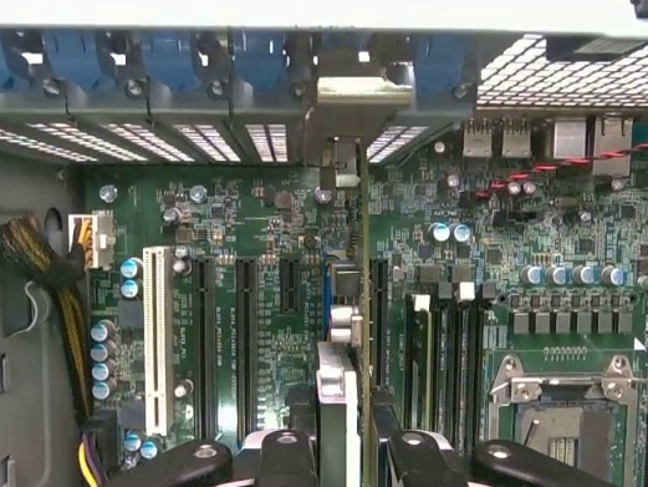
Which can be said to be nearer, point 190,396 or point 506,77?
point 506,77

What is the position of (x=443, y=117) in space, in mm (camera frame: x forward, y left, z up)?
(130, -31, 33)

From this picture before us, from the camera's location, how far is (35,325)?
18.2 cm

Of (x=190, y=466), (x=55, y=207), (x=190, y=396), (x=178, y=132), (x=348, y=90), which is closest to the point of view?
(x=190, y=466)

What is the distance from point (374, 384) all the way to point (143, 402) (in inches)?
4.34

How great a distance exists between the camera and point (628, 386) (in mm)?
243

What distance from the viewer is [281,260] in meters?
0.23

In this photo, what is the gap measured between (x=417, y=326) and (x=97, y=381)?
150mm

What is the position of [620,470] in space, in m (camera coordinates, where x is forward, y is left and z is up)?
(0.246, -0.150, -0.115)

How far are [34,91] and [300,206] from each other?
13.1 centimetres

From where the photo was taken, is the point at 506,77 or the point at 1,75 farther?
the point at 506,77

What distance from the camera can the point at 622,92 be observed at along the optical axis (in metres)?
0.18

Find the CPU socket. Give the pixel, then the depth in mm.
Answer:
(557,415), 242 mm

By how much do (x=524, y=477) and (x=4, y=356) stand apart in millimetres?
174

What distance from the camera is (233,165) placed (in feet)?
0.76

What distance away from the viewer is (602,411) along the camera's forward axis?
0.24m

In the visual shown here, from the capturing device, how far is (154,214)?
229mm

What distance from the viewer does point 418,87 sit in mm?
121

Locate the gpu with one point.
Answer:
[348, 323]
